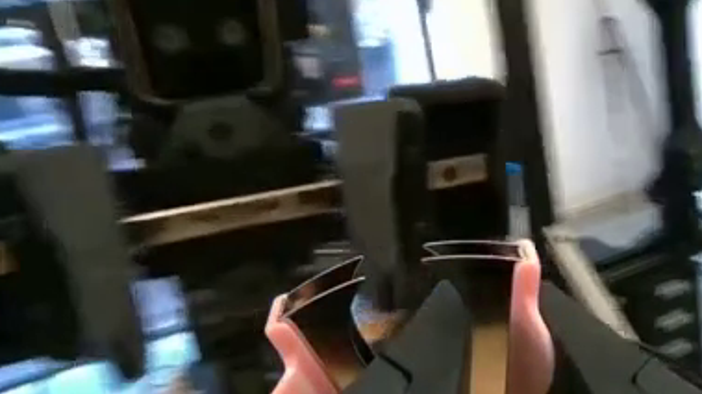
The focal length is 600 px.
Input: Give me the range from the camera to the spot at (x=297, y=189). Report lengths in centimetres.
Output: 20.4 centimetres
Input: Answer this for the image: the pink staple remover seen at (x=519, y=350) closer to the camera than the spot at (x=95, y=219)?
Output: Yes
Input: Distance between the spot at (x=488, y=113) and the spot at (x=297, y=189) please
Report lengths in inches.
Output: 2.8 inches
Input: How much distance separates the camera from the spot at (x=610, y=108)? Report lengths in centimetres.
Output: 346.1 centimetres
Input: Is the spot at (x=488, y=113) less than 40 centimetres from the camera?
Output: Yes
